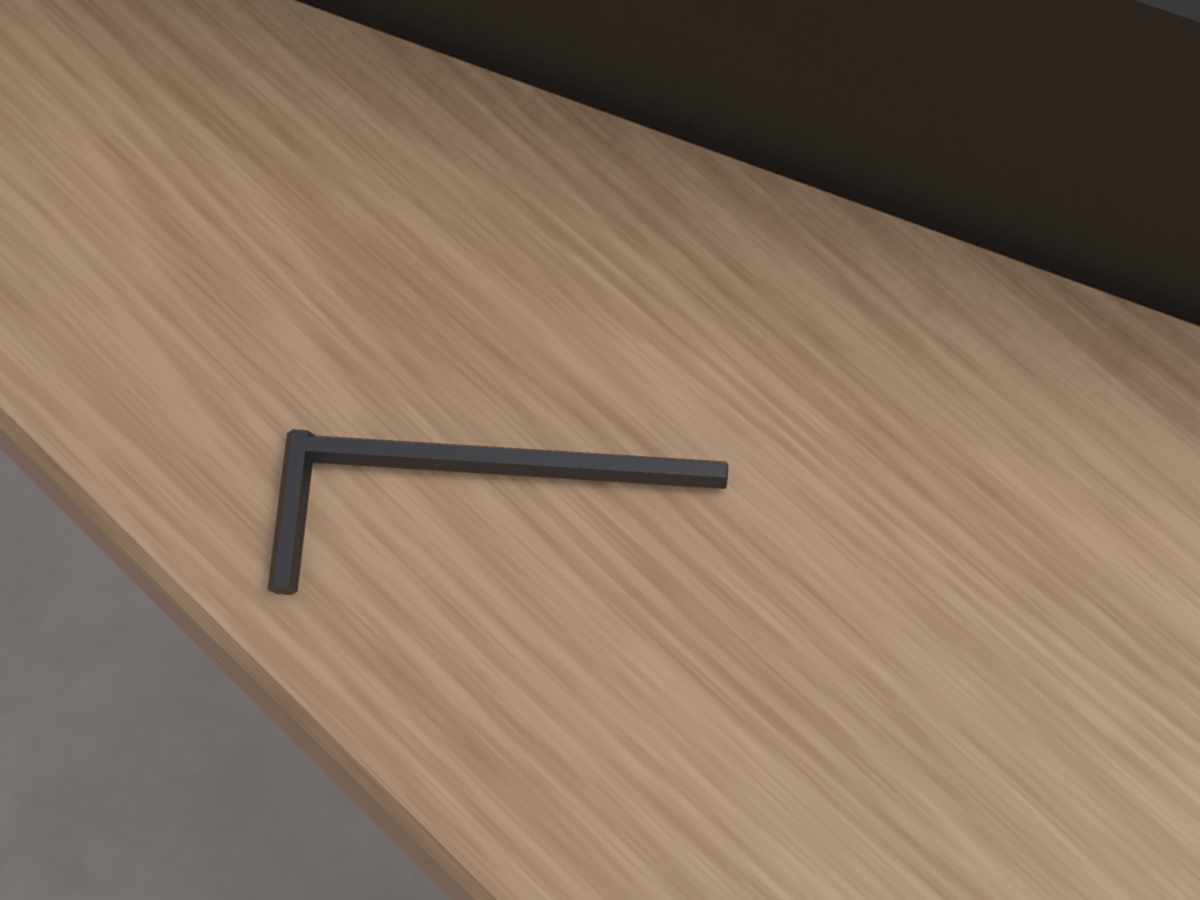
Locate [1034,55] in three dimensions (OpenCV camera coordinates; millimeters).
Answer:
(60, -54, 300)

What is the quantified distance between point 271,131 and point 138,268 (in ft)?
0.105

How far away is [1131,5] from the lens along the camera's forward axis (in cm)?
28.2

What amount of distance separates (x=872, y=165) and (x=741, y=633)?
0.077 meters

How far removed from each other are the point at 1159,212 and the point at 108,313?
0.534 ft

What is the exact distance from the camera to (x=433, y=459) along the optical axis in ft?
1.088

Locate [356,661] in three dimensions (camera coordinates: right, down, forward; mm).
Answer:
(-36, 31, 324)

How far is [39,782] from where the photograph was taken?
0.998 meters

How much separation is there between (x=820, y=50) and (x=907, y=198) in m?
0.037

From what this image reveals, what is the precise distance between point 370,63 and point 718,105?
0.199 ft

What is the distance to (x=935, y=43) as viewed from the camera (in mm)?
306

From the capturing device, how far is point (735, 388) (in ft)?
1.119

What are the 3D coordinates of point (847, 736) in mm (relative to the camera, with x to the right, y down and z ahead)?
(37, 42, 321)

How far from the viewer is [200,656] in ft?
3.351

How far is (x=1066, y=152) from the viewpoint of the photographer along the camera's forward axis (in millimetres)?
318

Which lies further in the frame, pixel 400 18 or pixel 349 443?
pixel 400 18

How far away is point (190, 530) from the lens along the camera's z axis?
13.02 inches

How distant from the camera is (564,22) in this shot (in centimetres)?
33.9

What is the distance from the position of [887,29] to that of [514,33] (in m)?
0.068
